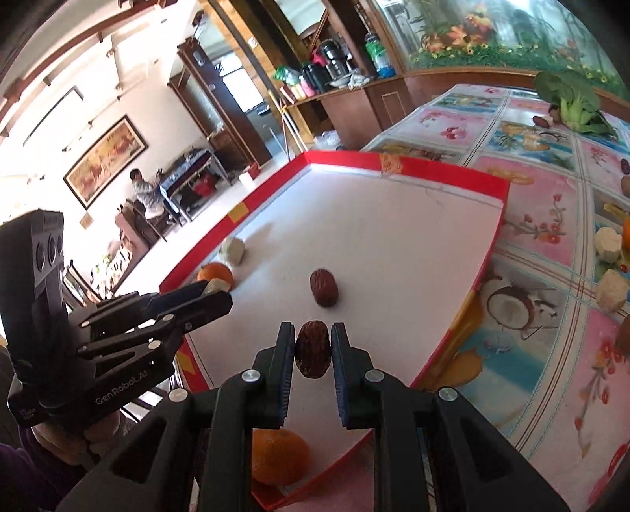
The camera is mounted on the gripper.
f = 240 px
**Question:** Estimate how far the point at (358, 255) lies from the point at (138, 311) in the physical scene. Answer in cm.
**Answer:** 16.6 centimetres

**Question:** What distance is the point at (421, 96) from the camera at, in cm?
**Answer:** 99.1 centimetres

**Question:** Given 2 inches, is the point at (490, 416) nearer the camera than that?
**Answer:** no

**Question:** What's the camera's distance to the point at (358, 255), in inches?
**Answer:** 7.1 inches

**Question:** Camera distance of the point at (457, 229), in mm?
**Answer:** 156 millimetres

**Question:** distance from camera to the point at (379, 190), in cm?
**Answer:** 22.2 centimetres

